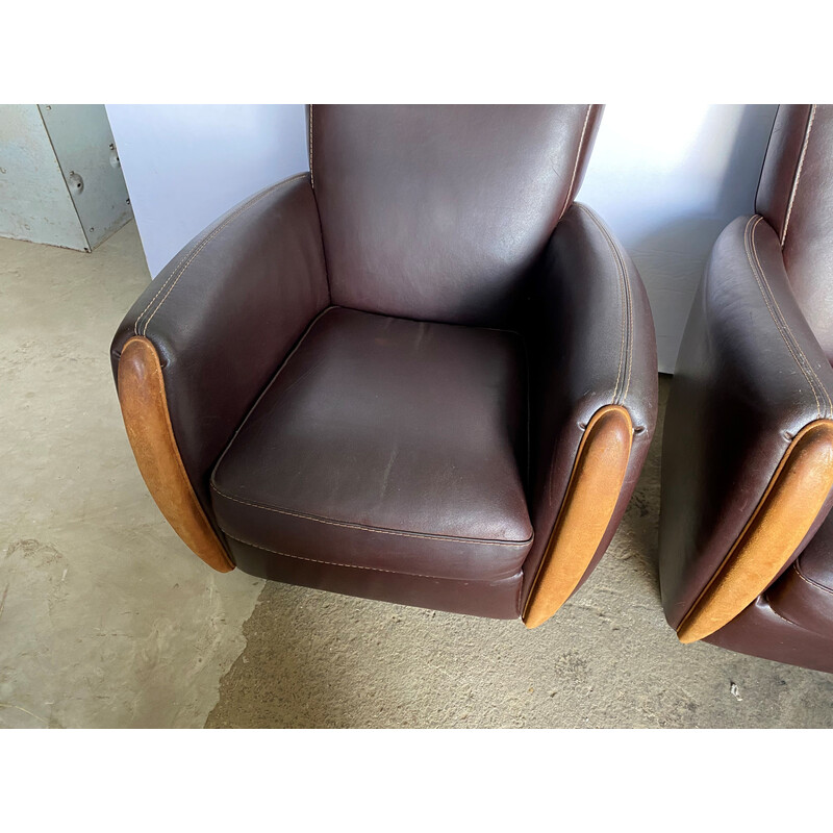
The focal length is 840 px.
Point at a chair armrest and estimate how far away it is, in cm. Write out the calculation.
Pixel: (583, 404)
Opposite edges: (552, 613), (599, 220)
Apparent span = √((599 − 552)² + (613 − 220)²) = 396 px
True span ≈ 60.8 cm
Depth = focal length × true span ÷ apparent span = 840 × 60.8 ÷ 396 = 129.0 cm
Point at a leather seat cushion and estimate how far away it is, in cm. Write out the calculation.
Pixel: (386, 451)
Opposite edges: (215, 470), (527, 432)
Apparent span = √((527 − 215)² + (470 − 432)²) = 314 px
True span ≈ 51.2 cm
Depth = focal length × true span ÷ apparent span = 840 × 51.2 ÷ 314 = 137.0 cm
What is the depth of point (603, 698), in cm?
149.5
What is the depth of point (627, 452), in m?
1.20
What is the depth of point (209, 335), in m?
1.32
